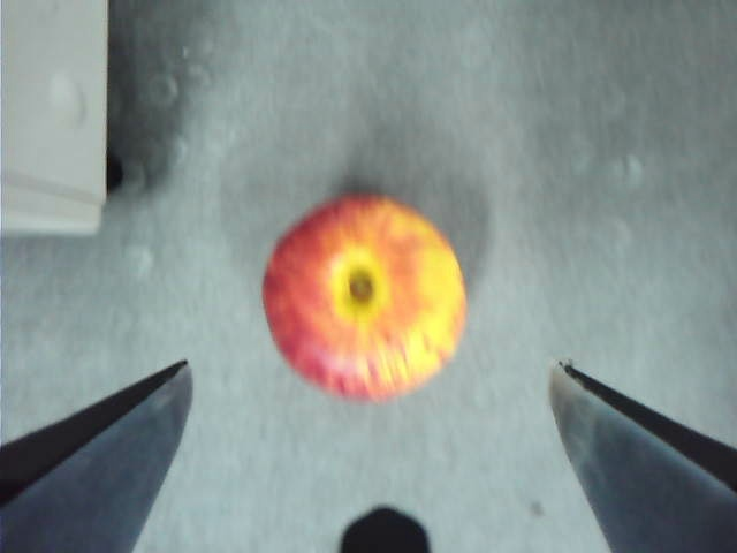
nearer jaws the oven at (51, 114) vs the apple at (364, 297) - the apple
